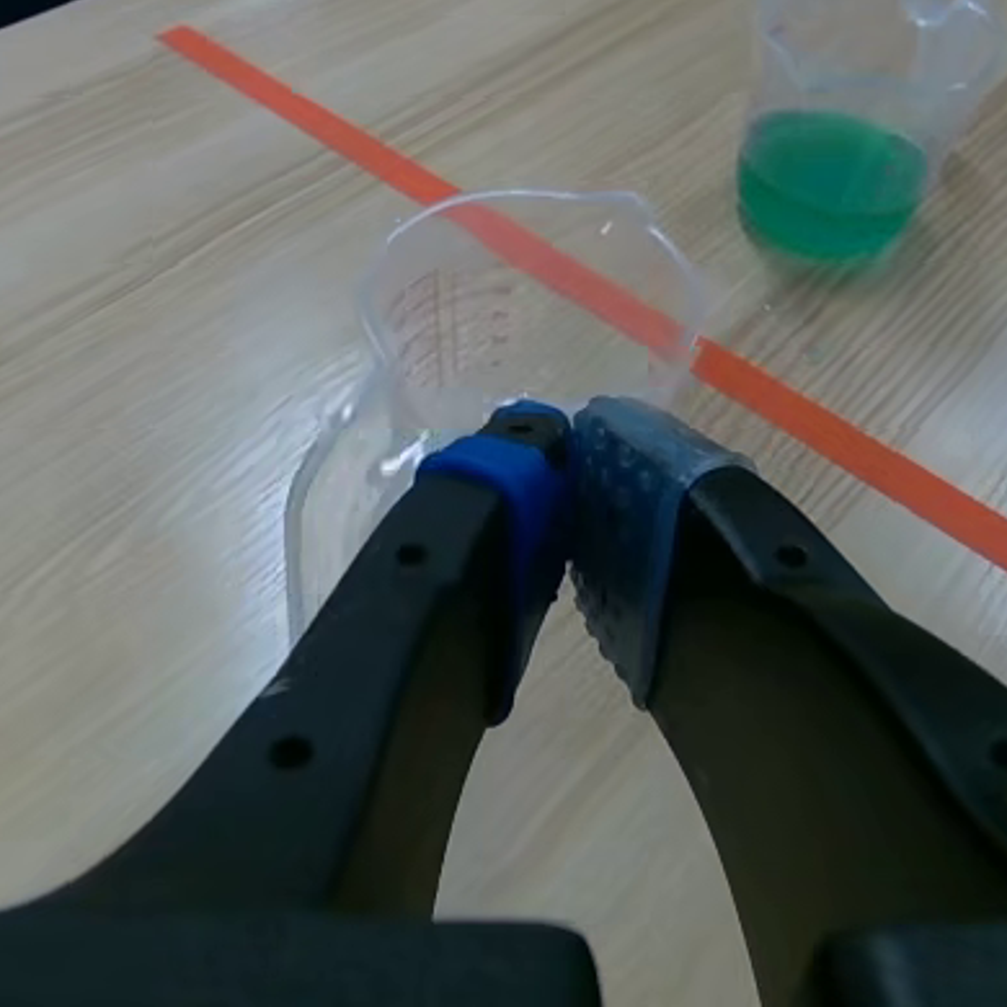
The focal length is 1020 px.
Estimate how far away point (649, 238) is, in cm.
29.4
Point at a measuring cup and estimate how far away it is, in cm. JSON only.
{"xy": [812, 174], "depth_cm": 39.3}
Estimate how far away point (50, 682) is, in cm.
28.8
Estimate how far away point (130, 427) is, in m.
0.350
